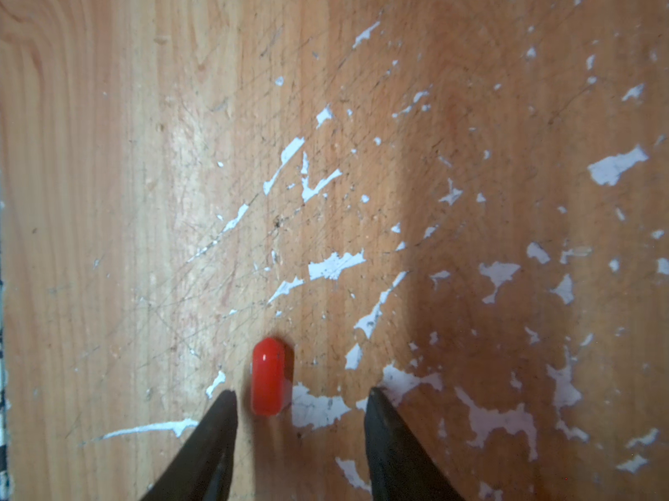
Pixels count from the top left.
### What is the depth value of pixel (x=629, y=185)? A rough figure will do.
4 inches

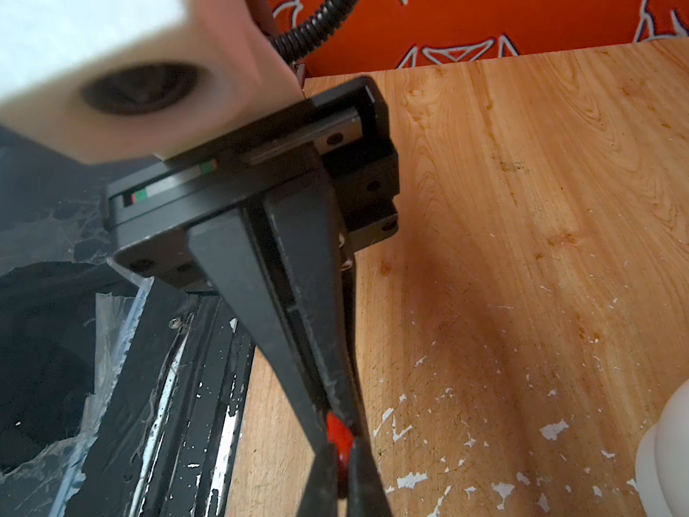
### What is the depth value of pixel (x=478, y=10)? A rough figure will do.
22 inches

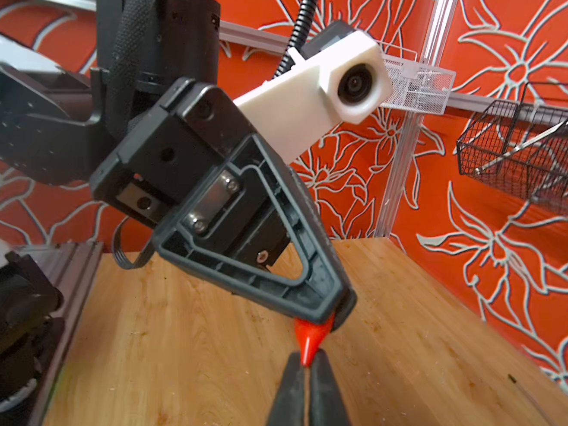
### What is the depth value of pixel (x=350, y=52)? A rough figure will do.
6 inches

